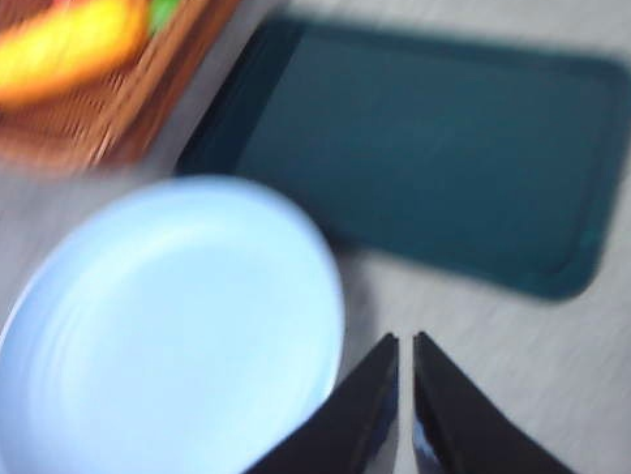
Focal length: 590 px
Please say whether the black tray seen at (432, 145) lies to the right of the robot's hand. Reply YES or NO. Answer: YES
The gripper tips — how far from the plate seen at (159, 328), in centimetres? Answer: 26.3 centimetres
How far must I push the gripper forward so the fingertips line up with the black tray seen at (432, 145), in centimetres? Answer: 24.4 centimetres
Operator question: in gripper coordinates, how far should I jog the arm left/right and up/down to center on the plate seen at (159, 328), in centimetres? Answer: 14.1 centimetres left, 11.6 centimetres down
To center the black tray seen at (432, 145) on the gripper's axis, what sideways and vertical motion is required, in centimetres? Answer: 1.8 centimetres right, 2.2 centimetres down
